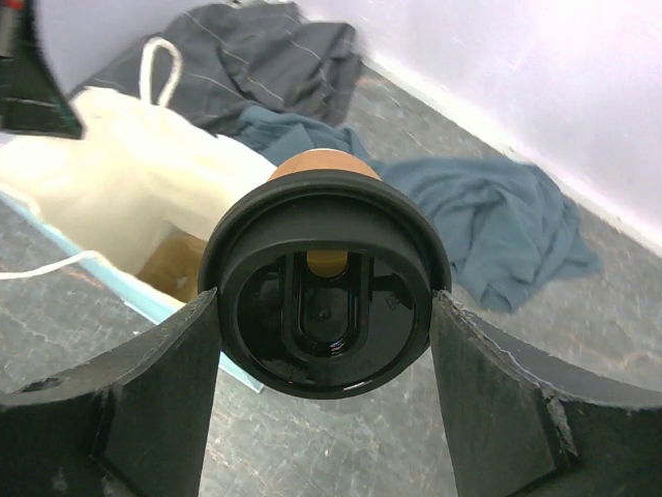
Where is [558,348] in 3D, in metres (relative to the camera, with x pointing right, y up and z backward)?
(0.272, -0.120, -0.533)

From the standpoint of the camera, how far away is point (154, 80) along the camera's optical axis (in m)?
0.71

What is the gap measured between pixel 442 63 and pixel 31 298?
656 millimetres

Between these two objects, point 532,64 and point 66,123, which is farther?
point 532,64

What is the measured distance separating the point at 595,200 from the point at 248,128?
50.4cm

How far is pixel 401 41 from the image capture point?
27.58 inches

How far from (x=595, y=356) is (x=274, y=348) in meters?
0.51

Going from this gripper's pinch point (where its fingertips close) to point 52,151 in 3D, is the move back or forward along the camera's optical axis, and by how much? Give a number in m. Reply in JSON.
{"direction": "forward", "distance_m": 0.214}

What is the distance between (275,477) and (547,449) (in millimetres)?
467

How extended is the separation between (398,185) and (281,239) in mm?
465

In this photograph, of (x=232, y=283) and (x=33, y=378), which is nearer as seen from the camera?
(x=232, y=283)

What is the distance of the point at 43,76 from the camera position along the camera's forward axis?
1.052 feet

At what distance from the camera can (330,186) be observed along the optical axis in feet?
0.45

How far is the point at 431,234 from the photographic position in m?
0.14

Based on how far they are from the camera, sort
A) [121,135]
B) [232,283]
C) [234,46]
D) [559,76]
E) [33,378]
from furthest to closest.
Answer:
[234,46] → [559,76] → [33,378] → [121,135] → [232,283]

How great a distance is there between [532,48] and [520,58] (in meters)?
0.02

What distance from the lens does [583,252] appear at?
578 mm

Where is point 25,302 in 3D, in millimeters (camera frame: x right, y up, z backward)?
(-387, -69, -563)

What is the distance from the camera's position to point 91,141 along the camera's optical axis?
38.0cm

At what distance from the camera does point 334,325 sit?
5.96 inches

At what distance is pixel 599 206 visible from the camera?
0.62 metres

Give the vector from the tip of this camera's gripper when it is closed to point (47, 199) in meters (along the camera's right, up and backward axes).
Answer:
(-0.226, 0.057, -0.206)

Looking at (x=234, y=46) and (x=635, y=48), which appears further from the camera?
(x=234, y=46)

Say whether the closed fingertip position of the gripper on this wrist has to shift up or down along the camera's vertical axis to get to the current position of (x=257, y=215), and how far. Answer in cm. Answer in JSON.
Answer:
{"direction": "up", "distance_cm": 2.8}

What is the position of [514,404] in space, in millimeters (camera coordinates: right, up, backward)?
(32, -27, -78)

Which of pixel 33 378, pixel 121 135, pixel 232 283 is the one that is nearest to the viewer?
pixel 232 283

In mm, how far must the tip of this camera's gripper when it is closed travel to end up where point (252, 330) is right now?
27
